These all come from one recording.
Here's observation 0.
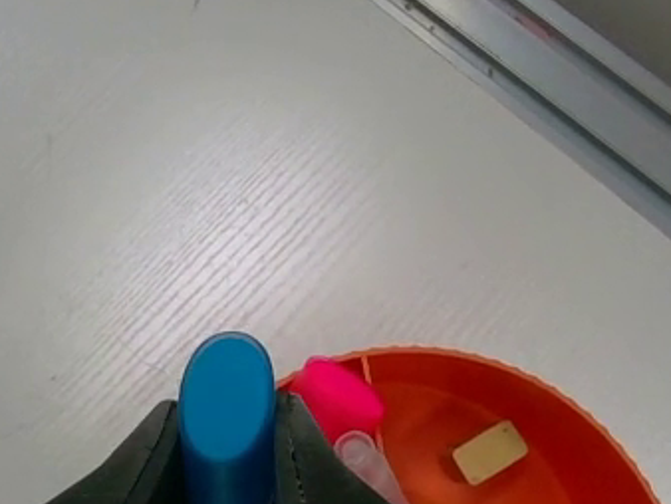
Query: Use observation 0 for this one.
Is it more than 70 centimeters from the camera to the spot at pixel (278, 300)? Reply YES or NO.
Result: NO.
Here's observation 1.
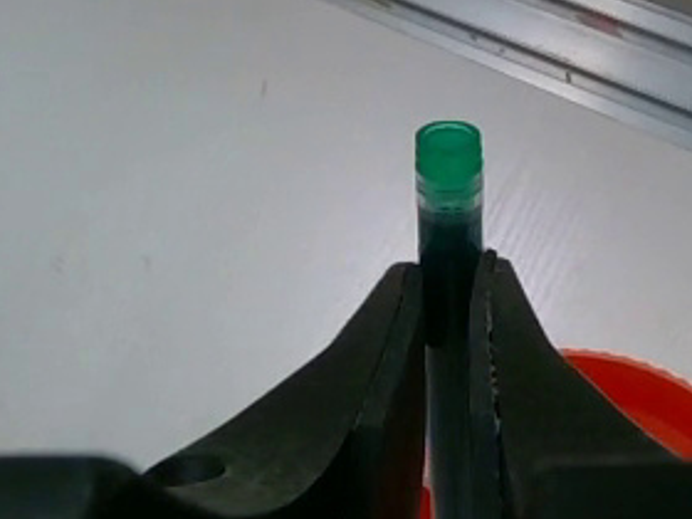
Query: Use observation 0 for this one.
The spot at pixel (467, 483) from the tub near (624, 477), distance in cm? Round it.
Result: 7 centimeters.
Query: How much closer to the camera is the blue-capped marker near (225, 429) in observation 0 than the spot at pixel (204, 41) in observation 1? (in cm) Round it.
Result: 35 centimeters.
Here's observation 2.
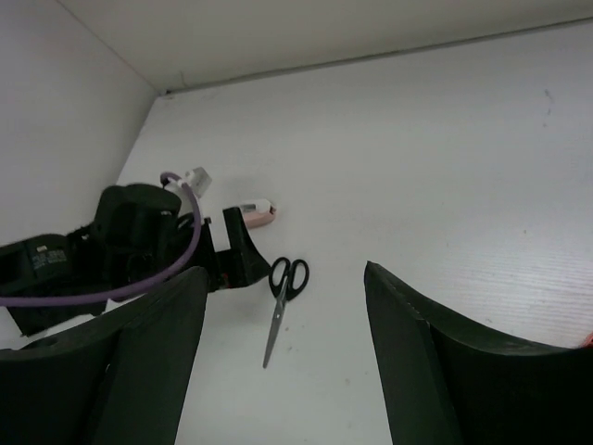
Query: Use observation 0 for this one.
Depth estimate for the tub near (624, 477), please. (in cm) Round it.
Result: 22 centimeters.
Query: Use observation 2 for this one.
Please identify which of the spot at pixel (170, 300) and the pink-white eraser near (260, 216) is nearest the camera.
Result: The spot at pixel (170, 300).
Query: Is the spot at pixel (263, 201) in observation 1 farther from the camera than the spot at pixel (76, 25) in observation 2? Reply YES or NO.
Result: NO.
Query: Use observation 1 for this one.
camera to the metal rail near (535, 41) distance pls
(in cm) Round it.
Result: 43 centimeters.
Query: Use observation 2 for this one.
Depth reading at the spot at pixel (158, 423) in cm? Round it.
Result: 10 centimeters.
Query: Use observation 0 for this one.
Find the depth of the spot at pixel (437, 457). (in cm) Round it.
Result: 29 centimeters.
